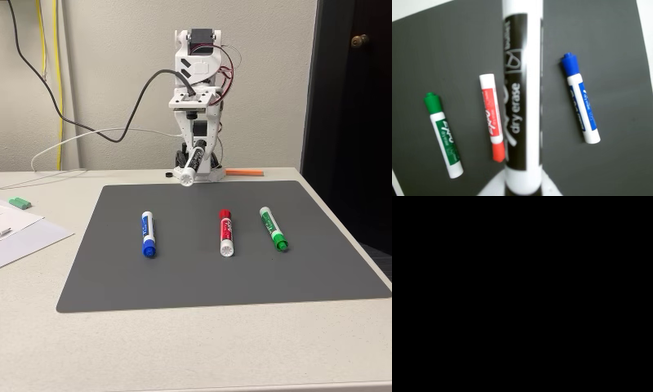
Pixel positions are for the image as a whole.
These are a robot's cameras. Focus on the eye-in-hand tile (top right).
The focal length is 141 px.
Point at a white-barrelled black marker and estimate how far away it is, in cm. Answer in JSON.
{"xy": [523, 102], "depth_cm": 6.1}
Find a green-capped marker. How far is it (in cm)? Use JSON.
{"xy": [444, 134], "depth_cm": 19.5}
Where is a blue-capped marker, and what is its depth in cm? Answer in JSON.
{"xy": [580, 104], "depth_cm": 17.9}
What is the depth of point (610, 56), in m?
0.188
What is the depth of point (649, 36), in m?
0.184
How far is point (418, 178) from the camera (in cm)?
22.2
